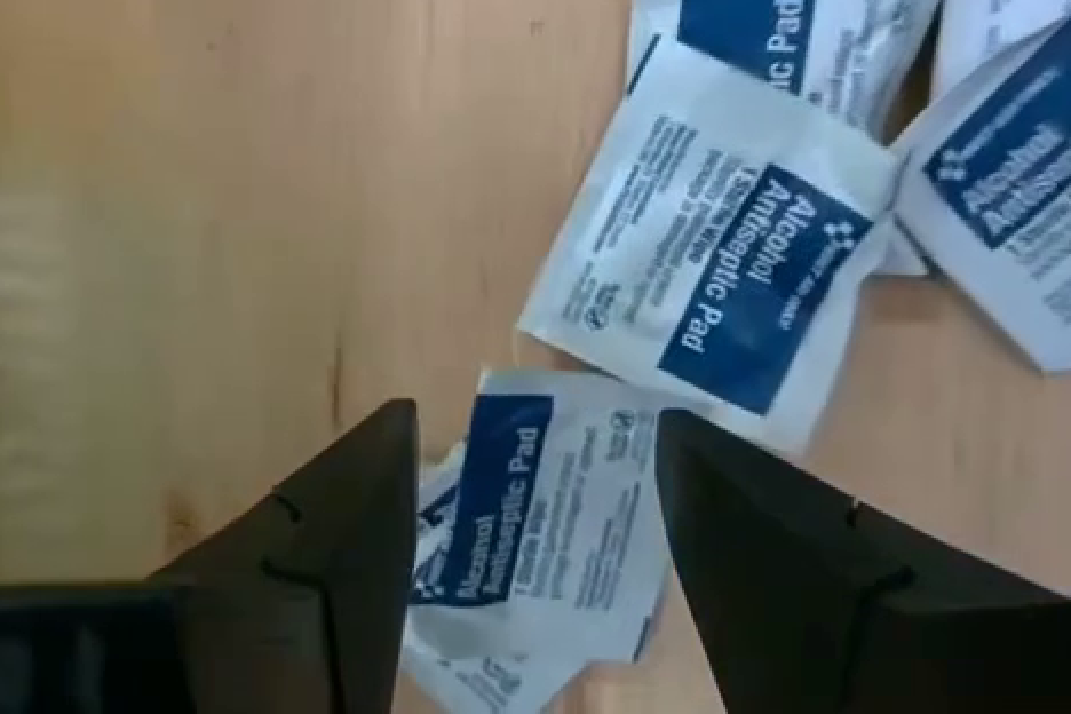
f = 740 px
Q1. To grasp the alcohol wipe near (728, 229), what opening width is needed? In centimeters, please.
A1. 4.5 cm

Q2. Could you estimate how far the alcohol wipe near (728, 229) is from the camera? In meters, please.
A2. 0.115 m

